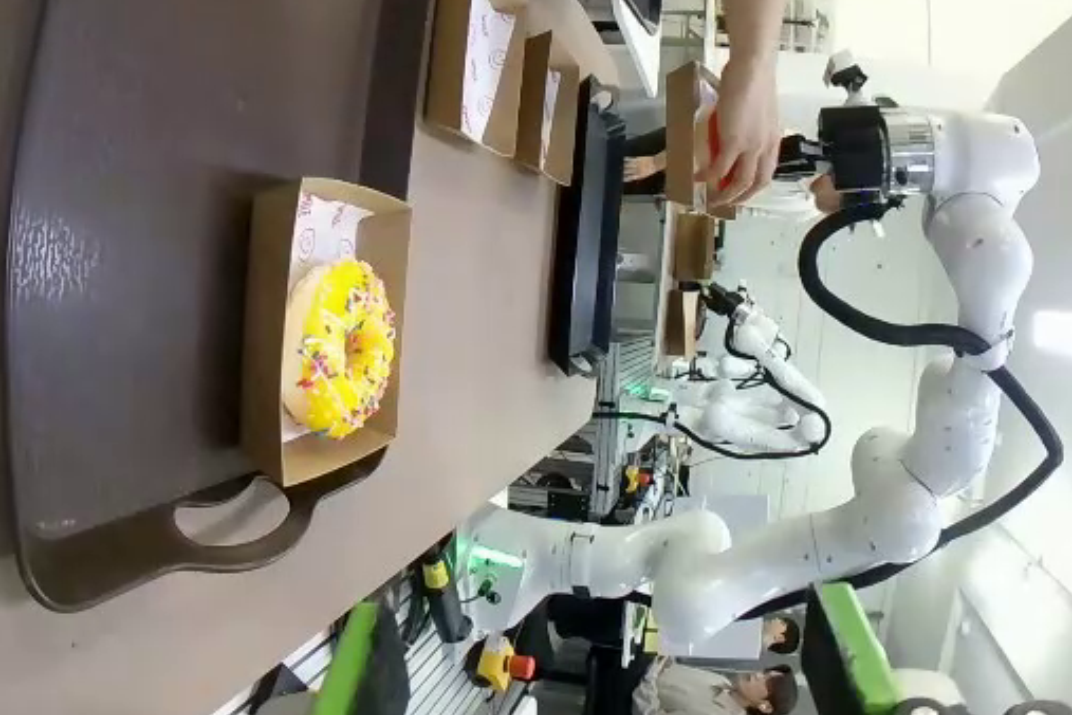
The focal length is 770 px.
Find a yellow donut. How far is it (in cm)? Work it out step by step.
Location: (337, 326)
Endpoints: (331, 437), (346, 262)
Apparent size = sqrt((346 - 331)**2 + (437 - 262)**2) = 176 px
Actual size ~ 9.3 cm
Depth = focal length * actual size / apparent size = 770 * 9.3 / 176 = 40.7 cm
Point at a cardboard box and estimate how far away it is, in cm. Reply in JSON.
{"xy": [259, 379], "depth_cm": 33.5}
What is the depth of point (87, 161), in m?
0.23
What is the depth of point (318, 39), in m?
0.38
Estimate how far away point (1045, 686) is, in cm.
286.8
